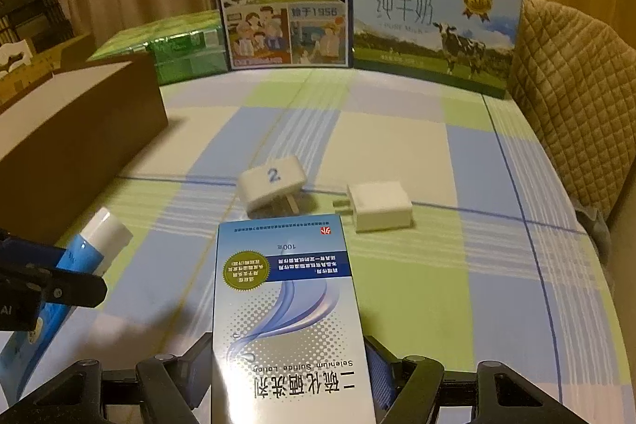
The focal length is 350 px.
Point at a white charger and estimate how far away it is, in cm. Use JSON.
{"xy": [382, 206], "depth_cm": 28.8}
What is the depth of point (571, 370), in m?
0.19
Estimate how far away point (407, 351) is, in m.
0.23
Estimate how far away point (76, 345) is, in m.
0.24
